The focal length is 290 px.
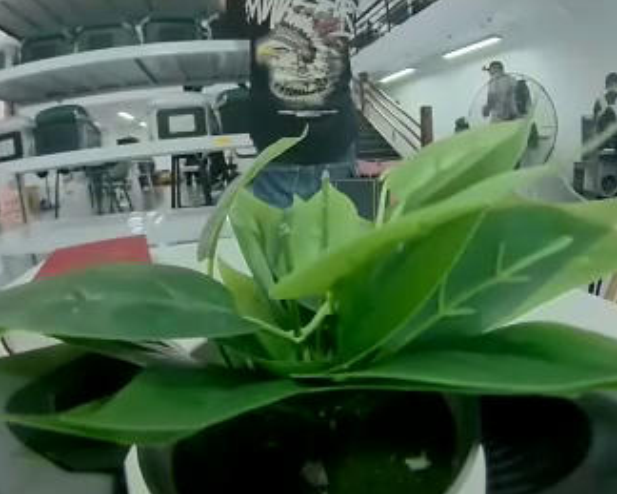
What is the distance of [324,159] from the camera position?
83.2 centimetres

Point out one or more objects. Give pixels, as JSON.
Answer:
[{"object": "leaves", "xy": [338, 296]}]

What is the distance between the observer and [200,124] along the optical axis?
4.121ft

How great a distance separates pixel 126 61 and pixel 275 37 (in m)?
0.834

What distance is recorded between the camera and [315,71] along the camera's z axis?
28.90 inches

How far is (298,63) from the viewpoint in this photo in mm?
723

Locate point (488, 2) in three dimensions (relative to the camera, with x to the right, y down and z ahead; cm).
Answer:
(263.2, -333.5, 276.3)

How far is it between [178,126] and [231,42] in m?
0.473

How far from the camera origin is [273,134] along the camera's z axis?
0.804 meters

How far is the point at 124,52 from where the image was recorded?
0.940 m

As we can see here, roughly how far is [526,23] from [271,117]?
4668 mm

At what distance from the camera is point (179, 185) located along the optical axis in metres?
3.703

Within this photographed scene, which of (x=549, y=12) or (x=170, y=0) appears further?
(x=549, y=12)

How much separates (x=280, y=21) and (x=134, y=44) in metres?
0.886

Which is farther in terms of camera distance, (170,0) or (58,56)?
(170,0)

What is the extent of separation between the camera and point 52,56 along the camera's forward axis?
91.0cm

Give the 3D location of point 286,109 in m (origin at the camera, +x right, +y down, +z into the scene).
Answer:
(-0.064, -0.398, 0.771)

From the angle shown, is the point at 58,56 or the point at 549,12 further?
the point at 549,12
